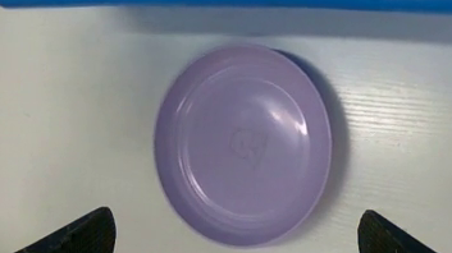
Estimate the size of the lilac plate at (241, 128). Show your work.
Physical span ~ 19.9 cm
Edges: (243, 45), (243, 245)
Apparent span = 245 - 45 = 200 px
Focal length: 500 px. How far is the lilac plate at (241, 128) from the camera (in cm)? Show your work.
Distance from the camera = focal length * physical span / apparent span = 500 * 19.9 / 200 = 49.8 cm
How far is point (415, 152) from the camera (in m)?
0.436
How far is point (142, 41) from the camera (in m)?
0.569
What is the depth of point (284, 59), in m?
0.471
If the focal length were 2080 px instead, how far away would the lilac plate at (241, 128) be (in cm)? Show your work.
Distance from the camera = focal length * physical span / apparent span = 2080 * 19.9 / 200 = 207.0 cm
